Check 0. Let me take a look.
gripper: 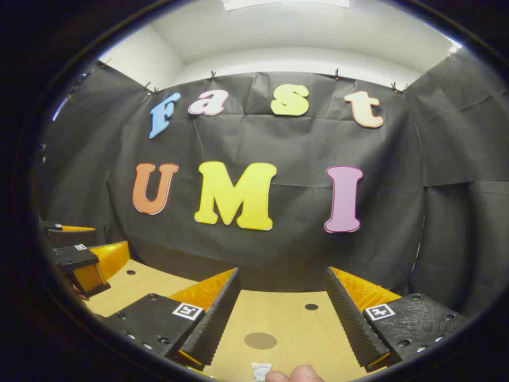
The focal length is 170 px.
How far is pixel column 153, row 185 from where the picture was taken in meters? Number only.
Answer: 0.756
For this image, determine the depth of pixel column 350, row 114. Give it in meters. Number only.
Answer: 0.698
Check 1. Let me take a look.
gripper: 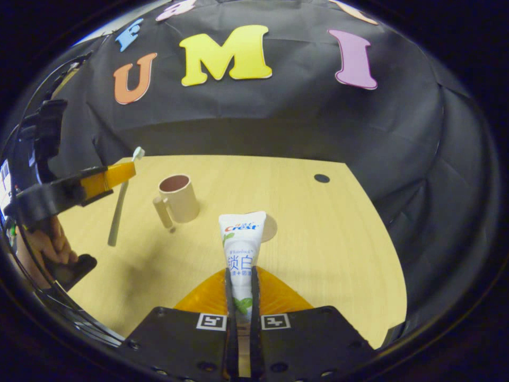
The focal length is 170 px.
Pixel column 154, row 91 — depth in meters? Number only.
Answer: 0.496
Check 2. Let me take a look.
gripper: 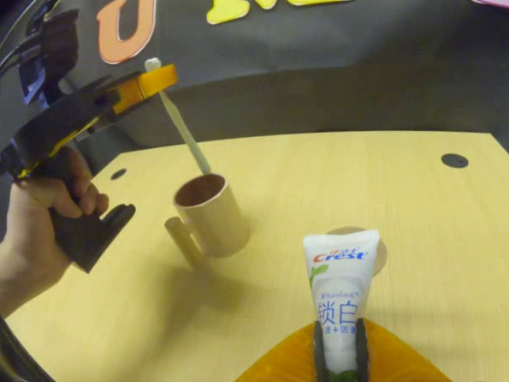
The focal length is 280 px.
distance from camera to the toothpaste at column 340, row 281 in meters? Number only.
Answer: 0.141
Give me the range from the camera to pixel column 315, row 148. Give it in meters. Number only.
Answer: 0.535
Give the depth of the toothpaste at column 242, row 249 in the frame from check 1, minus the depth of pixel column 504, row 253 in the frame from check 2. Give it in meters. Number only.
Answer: -0.075
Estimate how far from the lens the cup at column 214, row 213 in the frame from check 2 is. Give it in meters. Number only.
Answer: 0.310
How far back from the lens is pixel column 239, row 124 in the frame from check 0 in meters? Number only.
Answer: 0.783
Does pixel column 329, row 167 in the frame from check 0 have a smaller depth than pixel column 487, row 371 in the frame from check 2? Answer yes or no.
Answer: no
